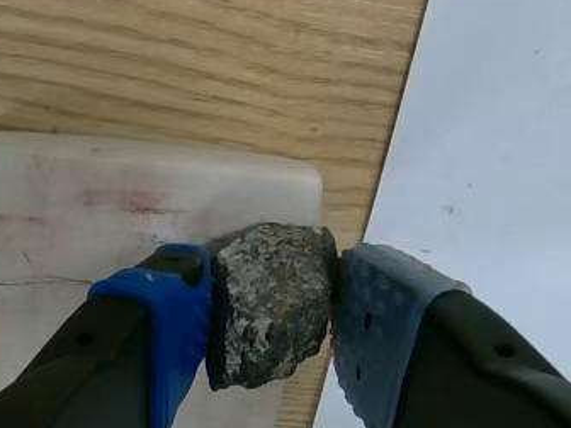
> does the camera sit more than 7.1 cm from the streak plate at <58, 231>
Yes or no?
Yes.
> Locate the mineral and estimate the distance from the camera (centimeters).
<271, 291>, 12.2 cm
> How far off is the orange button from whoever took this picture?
This photo doesn't show any orange button.
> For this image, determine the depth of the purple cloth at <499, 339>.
I can't tell, because I don't see any purple cloth.
